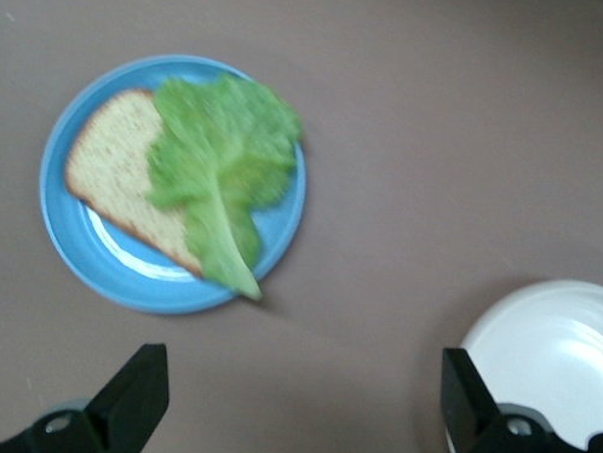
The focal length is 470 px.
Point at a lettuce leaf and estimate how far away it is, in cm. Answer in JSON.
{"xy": [222, 158], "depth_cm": 34.1}
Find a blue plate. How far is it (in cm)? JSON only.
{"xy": [133, 275], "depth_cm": 35.3}
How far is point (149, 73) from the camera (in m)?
0.372
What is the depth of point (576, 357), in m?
0.374
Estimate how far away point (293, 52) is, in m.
0.410
